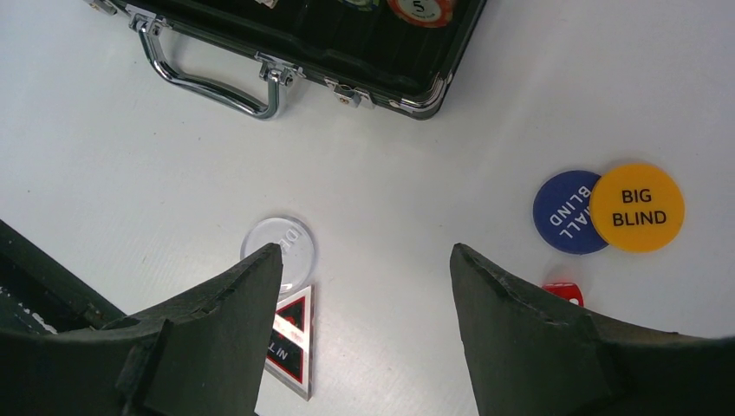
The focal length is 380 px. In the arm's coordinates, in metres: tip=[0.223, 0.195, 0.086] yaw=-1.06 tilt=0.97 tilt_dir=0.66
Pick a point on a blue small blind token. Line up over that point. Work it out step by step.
Blue small blind token: at (562, 220)
Where the gripper would land: (395, 244)
Gap right in the image: about 0.096 m
Gap up in the image: about 0.014 m
Image right, in the arm's axes = (cos(yaw), sin(yaw)) = (cos(-1.06), sin(-1.06)) = (0.489, -0.872)
Image up, in the arm's axes = (-sin(yaw), cos(yaw)) = (0.872, 0.489)
Move = gap right * image right + gap up * image up = 0.096 * (0.489, -0.872) + 0.014 * (0.872, 0.489) = (0.059, -0.077) m
New position = tip + move = (0.223, 0.195) + (0.059, -0.077) = (0.282, 0.118) m
Length of the move = sqrt(0.059^2 + (-0.077)^2) = 0.097 m
Lined up already (within 0.02 m)? 0.097 >= 0.02, so no
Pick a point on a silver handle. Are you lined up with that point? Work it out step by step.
Silver handle: at (276, 74)
Where the gripper would land: (395, 244)
Gap right in the image: about -0.066 m
Gap up in the image: about 0.100 m
Image right, in the arm's axes = (cos(yaw), sin(yaw)) = (cos(-1.06), sin(-1.06)) = (0.489, -0.872)
Image up, in the arm's axes = (-sin(yaw), cos(yaw)) = (0.872, 0.489)
Move = gap right * image right + gap up * image up = -0.066 * (0.489, -0.872) + 0.100 * (0.872, 0.489) = (0.055, 0.106) m
New position = tip + move = (0.223, 0.195) + (0.055, 0.106) = (0.278, 0.301) m
Length of the move = sqrt(0.055^2 + 0.106^2) = 0.119 m
Lined up (within 0.02 m)? 0.119 >= 0.02, so no
